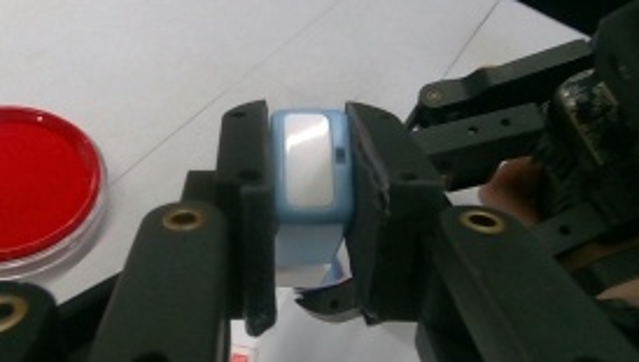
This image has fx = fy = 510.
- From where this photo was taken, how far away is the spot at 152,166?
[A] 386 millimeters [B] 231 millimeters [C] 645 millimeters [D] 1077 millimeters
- B
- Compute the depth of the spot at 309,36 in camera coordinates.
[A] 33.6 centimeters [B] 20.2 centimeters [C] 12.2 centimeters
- A
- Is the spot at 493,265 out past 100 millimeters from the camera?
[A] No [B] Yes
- A
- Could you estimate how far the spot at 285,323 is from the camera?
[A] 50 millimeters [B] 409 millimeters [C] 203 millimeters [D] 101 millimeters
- C
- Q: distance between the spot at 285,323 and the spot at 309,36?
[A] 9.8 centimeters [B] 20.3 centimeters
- B
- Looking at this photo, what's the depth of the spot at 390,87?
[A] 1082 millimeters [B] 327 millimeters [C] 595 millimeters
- B
